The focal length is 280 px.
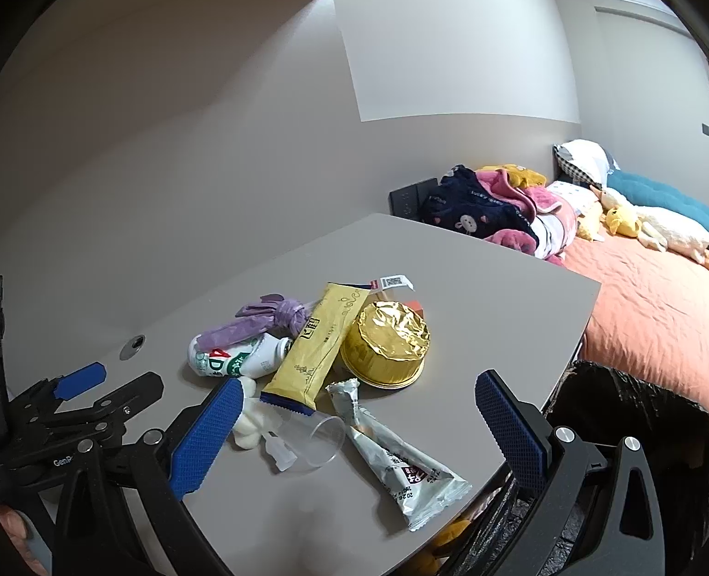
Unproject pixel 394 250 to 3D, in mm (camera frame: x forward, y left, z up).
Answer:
(467, -67, 63)

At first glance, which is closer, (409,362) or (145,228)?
(409,362)

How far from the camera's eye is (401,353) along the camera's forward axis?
22.2 centimetres

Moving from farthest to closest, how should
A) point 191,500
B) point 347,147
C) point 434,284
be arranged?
1. point 347,147
2. point 434,284
3. point 191,500

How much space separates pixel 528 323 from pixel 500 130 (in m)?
0.923

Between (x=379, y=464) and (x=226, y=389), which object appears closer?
(x=226, y=389)

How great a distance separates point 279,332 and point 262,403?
0.084 m

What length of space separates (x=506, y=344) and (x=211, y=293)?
0.476m

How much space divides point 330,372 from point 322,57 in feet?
1.848

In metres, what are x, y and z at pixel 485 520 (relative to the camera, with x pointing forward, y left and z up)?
(0.178, -0.125, -0.222)

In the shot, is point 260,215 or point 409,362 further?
point 260,215

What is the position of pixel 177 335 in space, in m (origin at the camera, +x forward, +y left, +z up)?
(0.382, 0.283, -0.073)

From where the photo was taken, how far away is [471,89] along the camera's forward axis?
682 millimetres

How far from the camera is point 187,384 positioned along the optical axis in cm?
28.8

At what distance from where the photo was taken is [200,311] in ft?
1.394

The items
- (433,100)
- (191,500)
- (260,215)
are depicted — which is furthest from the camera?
(433,100)

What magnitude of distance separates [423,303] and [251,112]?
42.3 cm

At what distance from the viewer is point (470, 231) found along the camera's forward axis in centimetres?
58.0

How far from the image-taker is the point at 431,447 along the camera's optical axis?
18.5 cm

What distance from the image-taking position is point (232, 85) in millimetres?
357

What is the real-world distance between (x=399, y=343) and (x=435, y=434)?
82 mm

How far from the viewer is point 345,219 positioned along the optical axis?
0.602m

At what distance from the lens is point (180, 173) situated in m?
0.373
